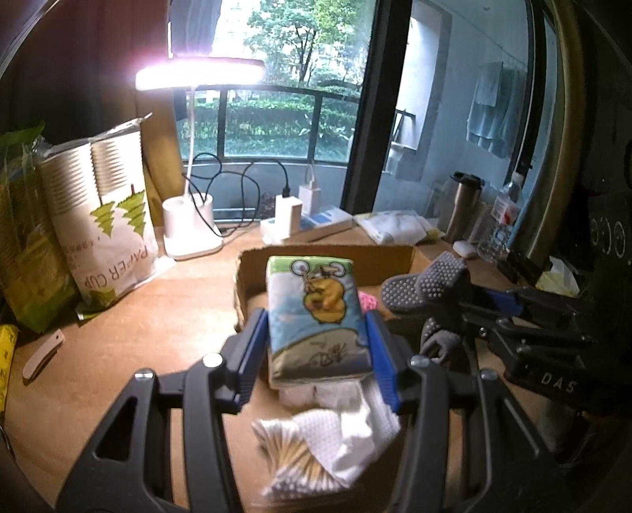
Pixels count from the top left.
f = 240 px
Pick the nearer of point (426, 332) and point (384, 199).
point (426, 332)

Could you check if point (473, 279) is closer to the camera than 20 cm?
no

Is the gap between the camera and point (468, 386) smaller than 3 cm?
no

